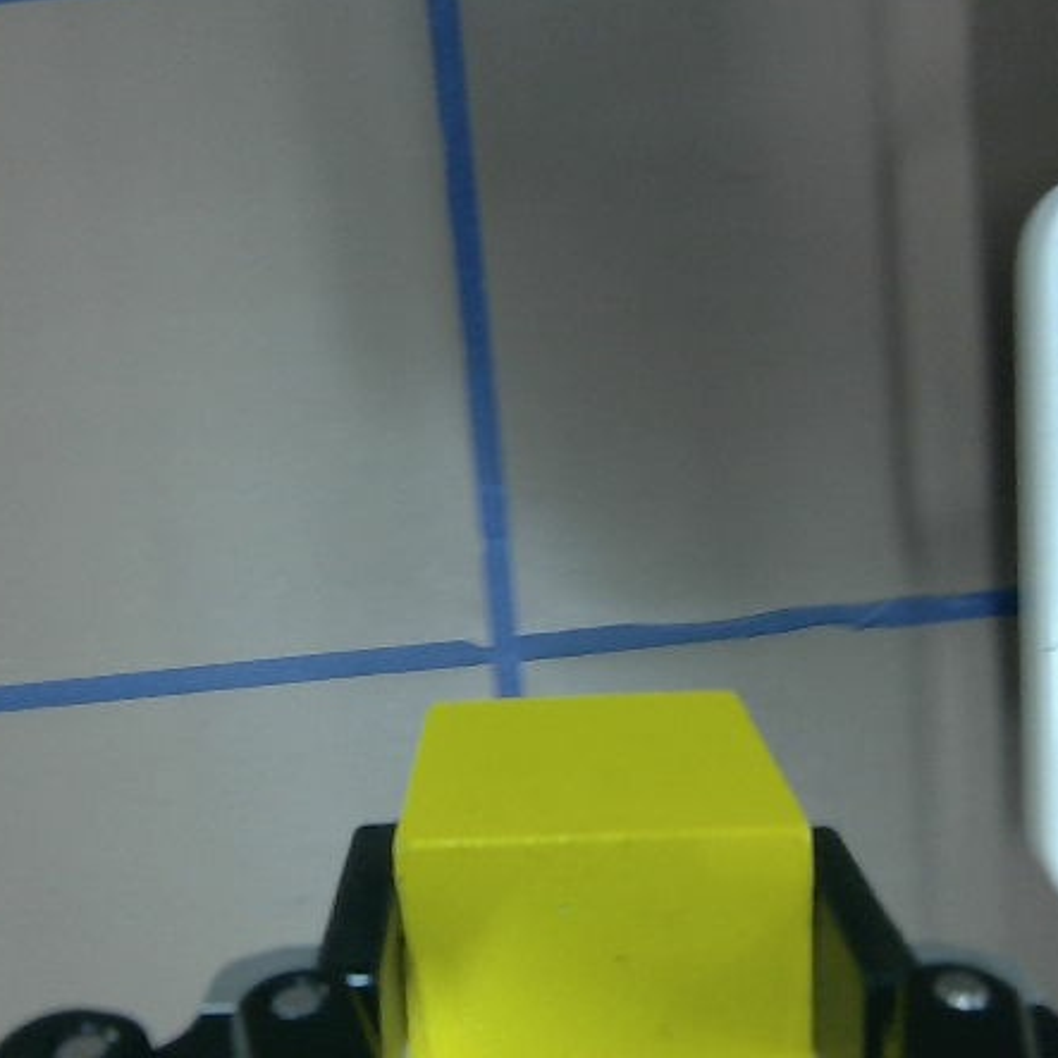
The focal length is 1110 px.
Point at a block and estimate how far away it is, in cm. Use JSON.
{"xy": [605, 865], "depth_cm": 13.3}
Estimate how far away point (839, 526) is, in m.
0.40
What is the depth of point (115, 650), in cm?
40.3
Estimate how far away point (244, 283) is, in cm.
37.9
